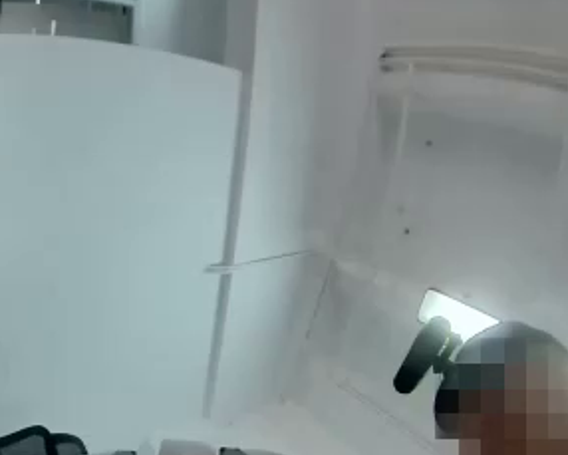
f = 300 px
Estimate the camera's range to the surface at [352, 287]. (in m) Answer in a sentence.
The camera sees the surface at [352, 287] at a depth of 2.42 meters.
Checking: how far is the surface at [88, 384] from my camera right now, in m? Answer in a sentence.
The estimated depth of the surface at [88, 384] from the camera is 1.17 meters.
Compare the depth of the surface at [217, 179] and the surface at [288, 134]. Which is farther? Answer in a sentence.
Comparing the surface at [217, 179] with the surface at [288, 134], the object at greater depth is the surface at [288, 134].
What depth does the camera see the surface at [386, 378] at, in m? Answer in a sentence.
The estimated depth of the surface at [386, 378] from the camera is 2.20 meters.
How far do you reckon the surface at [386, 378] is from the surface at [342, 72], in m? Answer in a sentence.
The 3D distance between the surface at [386, 378] and the surface at [342, 72] comes to 2.20 meters.
